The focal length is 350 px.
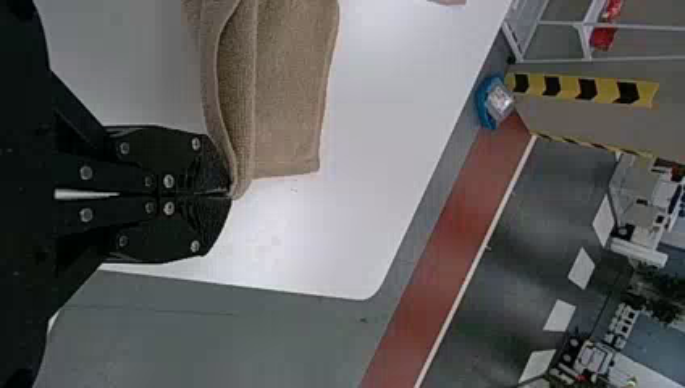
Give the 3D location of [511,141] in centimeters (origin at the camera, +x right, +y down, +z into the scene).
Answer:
(126.5, -39.5, 270.3)

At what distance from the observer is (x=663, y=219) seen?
693.3 centimetres

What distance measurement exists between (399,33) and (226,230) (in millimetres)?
340

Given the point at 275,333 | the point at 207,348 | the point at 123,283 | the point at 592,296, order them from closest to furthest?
the point at 123,283
the point at 207,348
the point at 275,333
the point at 592,296

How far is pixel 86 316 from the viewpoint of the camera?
1.059m

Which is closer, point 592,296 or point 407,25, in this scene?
point 407,25

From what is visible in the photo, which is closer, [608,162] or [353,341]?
[353,341]

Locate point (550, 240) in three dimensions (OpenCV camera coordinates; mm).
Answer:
(2504, 589, 4315)

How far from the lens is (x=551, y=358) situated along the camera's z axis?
701.4 cm

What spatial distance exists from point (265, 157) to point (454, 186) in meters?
2.105

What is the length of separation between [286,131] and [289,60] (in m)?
0.074

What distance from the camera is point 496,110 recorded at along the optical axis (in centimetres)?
213.5

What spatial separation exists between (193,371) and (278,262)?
1.234 meters

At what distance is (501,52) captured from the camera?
218.2cm

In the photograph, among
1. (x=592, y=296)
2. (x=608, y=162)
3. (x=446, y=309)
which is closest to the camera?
(x=446, y=309)

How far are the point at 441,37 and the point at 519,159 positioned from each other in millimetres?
2724

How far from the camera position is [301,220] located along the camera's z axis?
0.460 metres

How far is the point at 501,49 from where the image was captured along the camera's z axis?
216.9 cm

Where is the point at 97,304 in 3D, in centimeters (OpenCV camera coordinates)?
(-76.9, 34.5, 106.9)

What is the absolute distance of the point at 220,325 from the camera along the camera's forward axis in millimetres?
1405

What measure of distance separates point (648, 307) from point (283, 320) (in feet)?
46.291

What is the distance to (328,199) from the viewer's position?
1.577ft

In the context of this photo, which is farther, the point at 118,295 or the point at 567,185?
the point at 567,185
